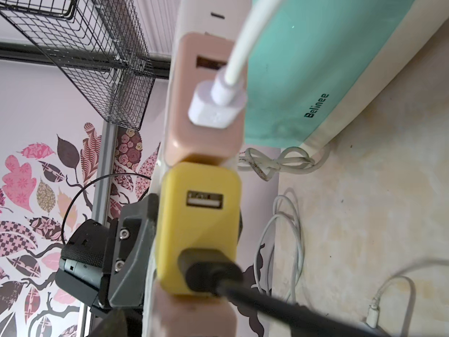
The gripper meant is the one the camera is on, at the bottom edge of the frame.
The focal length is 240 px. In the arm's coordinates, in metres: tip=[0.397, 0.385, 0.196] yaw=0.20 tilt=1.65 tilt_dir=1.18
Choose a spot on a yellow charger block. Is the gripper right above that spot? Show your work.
Yellow charger block: pixel (200, 189)
Going straight down, the gripper lands: right of the image
Error right in the image ≈ 0.045 m, after correcting for the viewing angle (in raw pixels, the point is left of the landing spot)
Error up in the image ≈ -0.019 m
Image right, in the arm's axes = (cos(yaw), sin(yaw)) = (cos(0.20), sin(0.20)) = (0.980, 0.199)
Image up, in the arm's axes = (-sin(yaw), cos(yaw)) = (-0.199, 0.980)
Move = error right × image right + error up × image up = 0.045 × (0.980, 0.199) + (-0.019) × (-0.199, 0.980) = (0.048, -0.010) m
New position = tip + move = (0.397, 0.385) + (0.048, -0.010) = (0.445, 0.375) m
Distance to move = √(0.048² + (-0.010)²) = 0.049 m
Lined up (within 0.02 m)? 0.049 ≥ 0.02, so no
